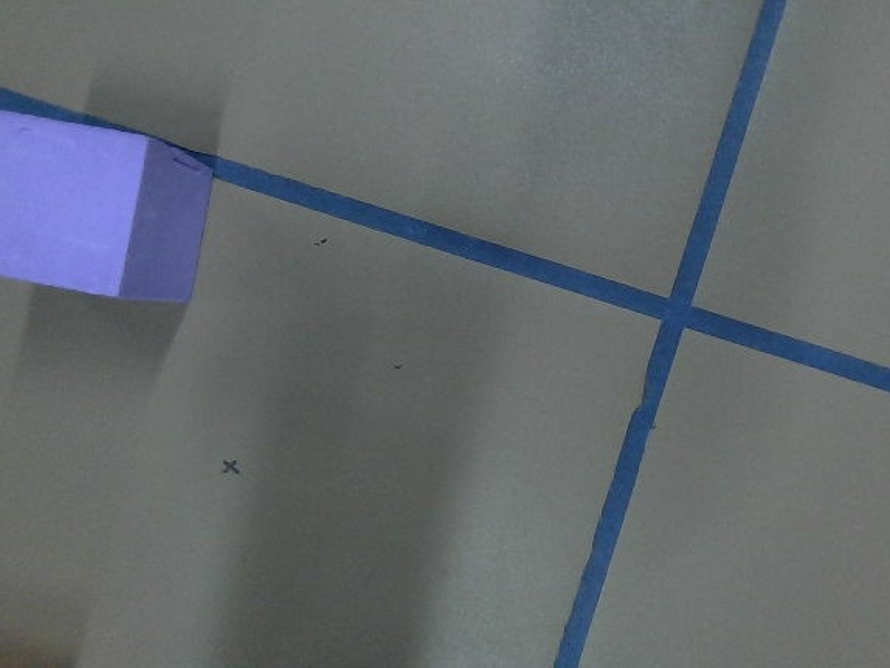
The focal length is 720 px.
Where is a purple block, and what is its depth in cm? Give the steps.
Location: (101, 206)
Edge pixels: (81, 289), (109, 131)
Apparent span = √((109 - 81)² + (289 - 131)²) = 160 px
Physical span ≈ 5.9 cm
Distance = focal length · physical span / apparent span = 720 · 5.9 / 160 = 26.6 cm
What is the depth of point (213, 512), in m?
0.316
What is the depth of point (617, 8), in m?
0.325
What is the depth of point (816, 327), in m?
0.321
